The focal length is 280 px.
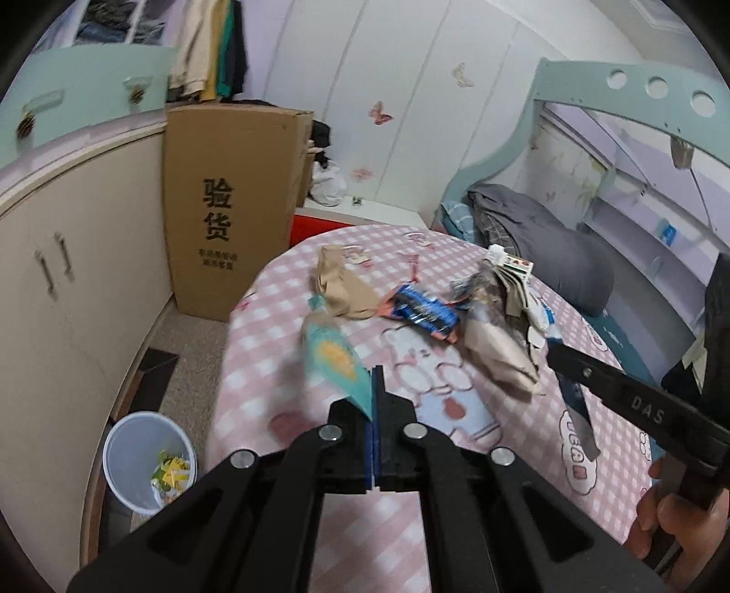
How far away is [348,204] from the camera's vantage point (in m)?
1.344

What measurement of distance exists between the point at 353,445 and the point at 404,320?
193 mm

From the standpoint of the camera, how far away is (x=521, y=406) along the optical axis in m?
0.214

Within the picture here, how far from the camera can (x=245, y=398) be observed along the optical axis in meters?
0.158

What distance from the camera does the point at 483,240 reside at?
1199 mm

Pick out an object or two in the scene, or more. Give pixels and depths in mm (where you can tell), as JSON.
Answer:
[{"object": "tall cardboard box", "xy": [228, 205], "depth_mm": 759}, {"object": "beige crumpled bag", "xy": [337, 283], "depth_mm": 251}, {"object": "teal snack wrapper", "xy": [335, 356]}, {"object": "grey quilt", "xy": [547, 247], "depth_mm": 1013}, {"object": "cream cabinet", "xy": [68, 274]}, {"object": "white bin", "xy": [137, 461]}]

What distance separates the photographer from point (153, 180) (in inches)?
24.47

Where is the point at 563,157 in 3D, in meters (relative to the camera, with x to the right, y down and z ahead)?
(1.258, -0.947, 1.284)

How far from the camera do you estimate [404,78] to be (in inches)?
41.59

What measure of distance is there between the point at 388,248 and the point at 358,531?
323 mm

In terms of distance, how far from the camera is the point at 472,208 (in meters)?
1.364

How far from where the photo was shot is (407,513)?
12.7 centimetres

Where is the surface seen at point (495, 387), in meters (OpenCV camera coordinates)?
(0.115, 0.074, 0.226)

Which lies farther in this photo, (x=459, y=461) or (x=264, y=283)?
(x=264, y=283)

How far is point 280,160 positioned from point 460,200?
43.99 inches

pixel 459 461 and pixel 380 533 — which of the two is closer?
pixel 459 461

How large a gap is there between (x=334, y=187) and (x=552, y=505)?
4.396ft

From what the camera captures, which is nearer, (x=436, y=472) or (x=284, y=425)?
(x=436, y=472)
